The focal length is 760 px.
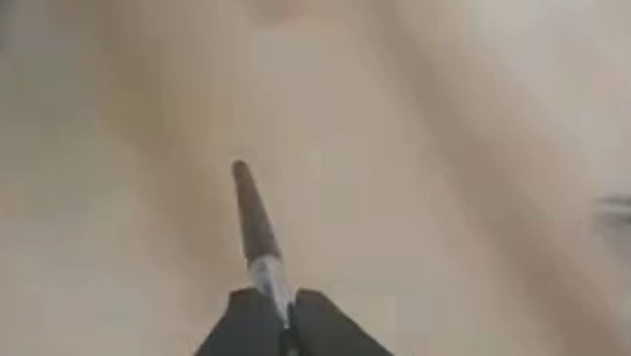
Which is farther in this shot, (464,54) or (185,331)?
(464,54)

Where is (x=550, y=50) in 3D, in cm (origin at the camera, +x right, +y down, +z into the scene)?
(11.8, -6.5, 40.9)

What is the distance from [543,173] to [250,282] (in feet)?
0.494

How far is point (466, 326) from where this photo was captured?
32.7 centimetres

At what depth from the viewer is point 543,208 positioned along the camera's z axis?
363mm

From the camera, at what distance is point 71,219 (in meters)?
0.312

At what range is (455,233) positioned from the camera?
34.8cm

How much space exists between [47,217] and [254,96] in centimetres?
11.3

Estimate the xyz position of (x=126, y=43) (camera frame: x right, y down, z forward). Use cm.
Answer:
(-9.2, -6.6, 36.1)

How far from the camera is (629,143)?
38.9cm

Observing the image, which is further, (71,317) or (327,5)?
(327,5)

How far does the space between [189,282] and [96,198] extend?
55 millimetres

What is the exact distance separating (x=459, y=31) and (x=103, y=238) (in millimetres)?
212

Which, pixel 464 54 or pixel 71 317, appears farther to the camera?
pixel 464 54

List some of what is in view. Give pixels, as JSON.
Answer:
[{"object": "brush", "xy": [257, 236]}]

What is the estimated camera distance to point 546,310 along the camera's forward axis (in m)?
0.339

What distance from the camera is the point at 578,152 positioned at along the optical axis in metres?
0.381

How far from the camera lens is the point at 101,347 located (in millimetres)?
288
